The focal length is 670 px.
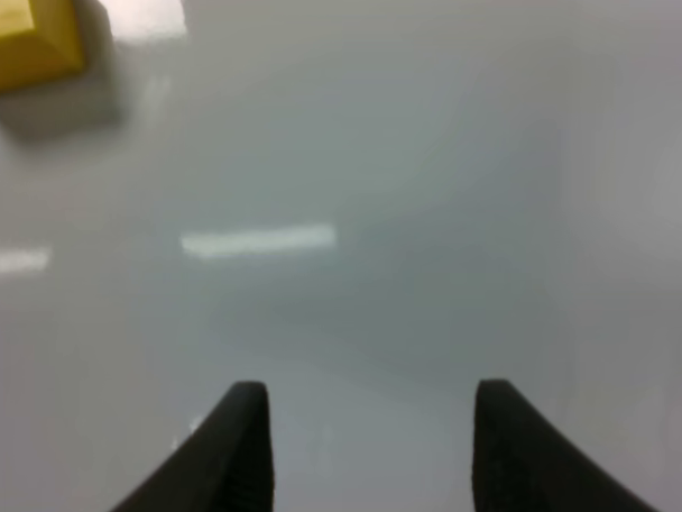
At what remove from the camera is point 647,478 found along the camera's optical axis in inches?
9.98

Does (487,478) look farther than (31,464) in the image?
No

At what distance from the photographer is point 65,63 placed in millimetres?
241

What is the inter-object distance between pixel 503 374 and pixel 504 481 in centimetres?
16.1

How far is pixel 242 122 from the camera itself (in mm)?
254

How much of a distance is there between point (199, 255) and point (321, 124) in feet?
0.221

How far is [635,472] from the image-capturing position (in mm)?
254

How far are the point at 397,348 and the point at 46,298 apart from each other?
13.2cm

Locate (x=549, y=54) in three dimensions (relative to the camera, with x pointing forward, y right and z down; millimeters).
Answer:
(257, 78, -76)

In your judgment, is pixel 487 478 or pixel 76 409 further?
pixel 76 409

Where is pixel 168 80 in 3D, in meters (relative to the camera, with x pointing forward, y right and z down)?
(0.254, -0.064, -0.065)

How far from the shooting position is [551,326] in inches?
10.02

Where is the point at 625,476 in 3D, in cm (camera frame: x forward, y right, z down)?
(25.3, 10.6, 8.2)

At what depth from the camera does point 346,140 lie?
0.255 meters

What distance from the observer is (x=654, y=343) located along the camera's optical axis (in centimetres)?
25.5

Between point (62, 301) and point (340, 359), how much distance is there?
4.15 inches

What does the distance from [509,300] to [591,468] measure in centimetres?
17.1

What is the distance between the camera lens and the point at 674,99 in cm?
25.7

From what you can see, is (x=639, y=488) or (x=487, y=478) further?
(x=639, y=488)

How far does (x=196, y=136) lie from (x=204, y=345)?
0.078 meters

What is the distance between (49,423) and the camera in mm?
251
